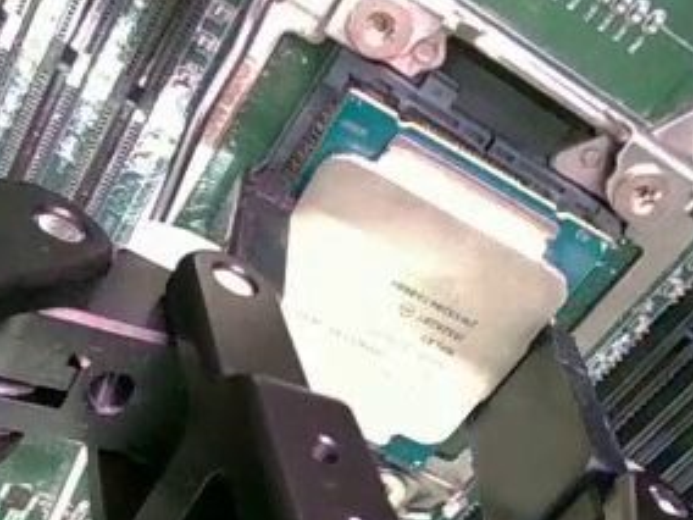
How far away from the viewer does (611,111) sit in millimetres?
141

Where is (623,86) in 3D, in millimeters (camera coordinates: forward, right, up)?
(143, 40, 24)

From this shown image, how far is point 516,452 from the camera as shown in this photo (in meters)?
0.14

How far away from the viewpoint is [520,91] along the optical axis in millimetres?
142

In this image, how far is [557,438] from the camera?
136 millimetres

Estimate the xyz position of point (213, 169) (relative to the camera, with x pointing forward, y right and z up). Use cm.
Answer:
(14.8, -2.0, 1.3)

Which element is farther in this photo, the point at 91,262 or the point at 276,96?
the point at 276,96

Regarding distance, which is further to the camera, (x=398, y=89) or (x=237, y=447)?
(x=398, y=89)

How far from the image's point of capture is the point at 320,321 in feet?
0.49

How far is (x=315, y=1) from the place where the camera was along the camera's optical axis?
136 millimetres

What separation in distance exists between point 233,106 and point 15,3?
0.106ft

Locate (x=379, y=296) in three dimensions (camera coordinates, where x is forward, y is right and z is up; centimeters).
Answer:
(14.7, 0.5, -0.6)

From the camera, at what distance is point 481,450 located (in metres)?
0.15

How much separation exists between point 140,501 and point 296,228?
5.0 centimetres

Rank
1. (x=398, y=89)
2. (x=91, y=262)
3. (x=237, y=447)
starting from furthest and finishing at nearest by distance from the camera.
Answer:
(x=398, y=89)
(x=91, y=262)
(x=237, y=447)

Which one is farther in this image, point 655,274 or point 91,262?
point 655,274

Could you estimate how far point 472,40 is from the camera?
136 mm

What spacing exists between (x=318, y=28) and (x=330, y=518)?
8.1 cm

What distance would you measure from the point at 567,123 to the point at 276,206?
0.144ft

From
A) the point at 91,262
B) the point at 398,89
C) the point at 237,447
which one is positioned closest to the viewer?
the point at 237,447

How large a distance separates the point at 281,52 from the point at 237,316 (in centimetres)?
5.0

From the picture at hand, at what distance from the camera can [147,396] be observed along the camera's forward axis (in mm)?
107
